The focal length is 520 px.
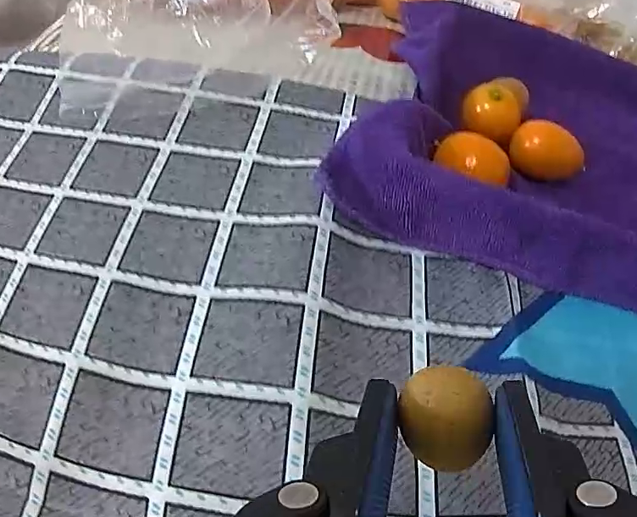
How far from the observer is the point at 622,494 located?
0.217 feet

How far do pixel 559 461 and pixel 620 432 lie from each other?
0.119 meters

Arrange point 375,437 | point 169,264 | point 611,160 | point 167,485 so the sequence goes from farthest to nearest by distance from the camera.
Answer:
point 611,160 → point 169,264 → point 167,485 → point 375,437

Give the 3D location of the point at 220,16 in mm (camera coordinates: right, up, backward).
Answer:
(-66, 144, -289)

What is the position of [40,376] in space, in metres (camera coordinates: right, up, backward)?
(-0.103, -0.041, -0.166)

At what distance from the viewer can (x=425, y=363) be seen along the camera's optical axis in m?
0.185

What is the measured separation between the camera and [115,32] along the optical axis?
27.6 cm

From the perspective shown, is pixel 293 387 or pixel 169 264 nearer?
pixel 293 387

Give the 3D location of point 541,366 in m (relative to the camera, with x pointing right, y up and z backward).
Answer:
(0.085, -0.043, -0.186)

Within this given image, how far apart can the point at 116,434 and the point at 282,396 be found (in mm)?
59

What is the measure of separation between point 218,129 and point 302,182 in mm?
58

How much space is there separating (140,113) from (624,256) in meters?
0.243

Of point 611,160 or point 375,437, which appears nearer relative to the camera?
point 375,437

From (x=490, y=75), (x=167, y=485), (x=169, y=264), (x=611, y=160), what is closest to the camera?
(x=167, y=485)

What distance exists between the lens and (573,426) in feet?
0.554

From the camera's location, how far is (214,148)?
247 mm

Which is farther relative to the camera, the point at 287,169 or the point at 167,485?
the point at 287,169

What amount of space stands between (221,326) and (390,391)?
0.292ft

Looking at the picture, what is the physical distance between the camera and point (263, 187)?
23.3cm

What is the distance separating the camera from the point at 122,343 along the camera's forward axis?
17.9 cm

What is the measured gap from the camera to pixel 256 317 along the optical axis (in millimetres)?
187

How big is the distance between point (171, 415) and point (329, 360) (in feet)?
0.192

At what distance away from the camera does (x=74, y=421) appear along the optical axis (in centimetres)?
15.8
